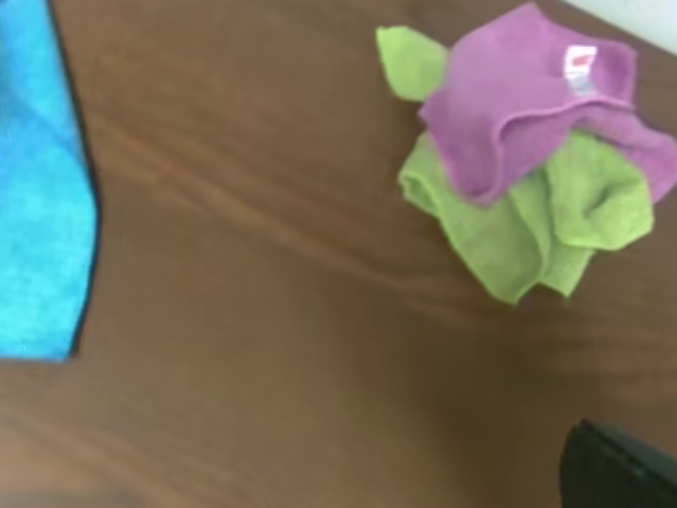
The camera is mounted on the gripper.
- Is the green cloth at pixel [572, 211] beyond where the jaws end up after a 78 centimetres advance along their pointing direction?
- no
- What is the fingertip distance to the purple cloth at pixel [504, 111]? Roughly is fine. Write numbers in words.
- thirty-eight centimetres
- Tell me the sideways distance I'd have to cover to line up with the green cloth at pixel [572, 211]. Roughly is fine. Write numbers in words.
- right twenty-three centimetres
